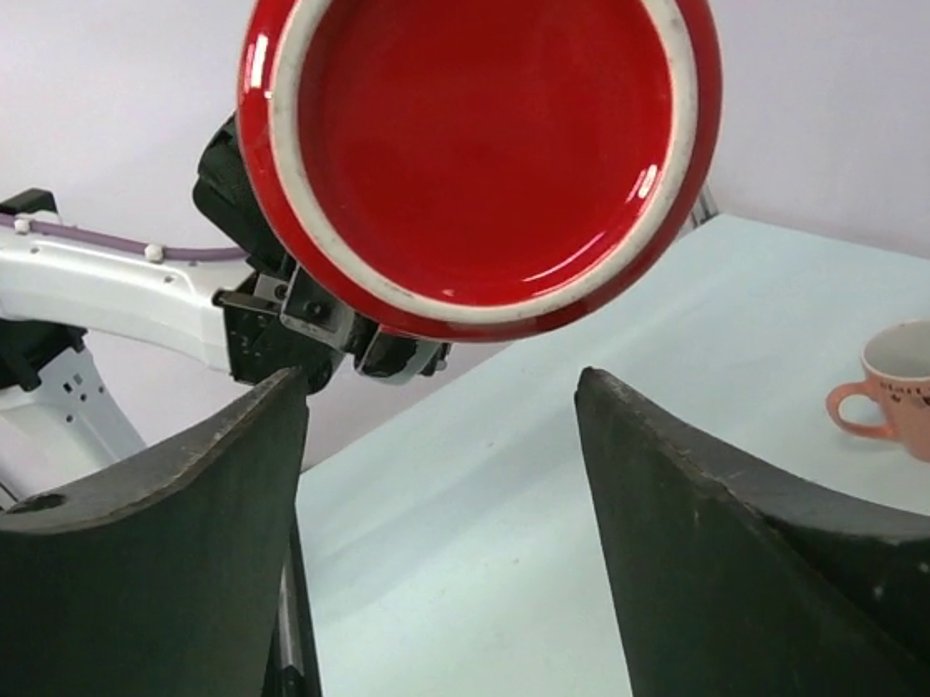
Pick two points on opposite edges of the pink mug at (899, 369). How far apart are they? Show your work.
Real size ≈ 8.5 cm
Edge pixels: (899, 325), (899, 441)
Size in pixels = 441 − 325 = 116 px
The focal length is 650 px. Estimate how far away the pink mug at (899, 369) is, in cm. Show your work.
Distance from the camera = focal length × real size ÷ size in pixels = 650 × 8.5 ÷ 116 = 47.6 cm
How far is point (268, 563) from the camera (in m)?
0.116
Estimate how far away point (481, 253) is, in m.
0.137
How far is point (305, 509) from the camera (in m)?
0.792
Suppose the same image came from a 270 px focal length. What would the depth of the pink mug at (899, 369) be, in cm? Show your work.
Distance from the camera = focal length × real size ÷ size in pixels = 270 × 8.5 ÷ 116 = 19.8 cm
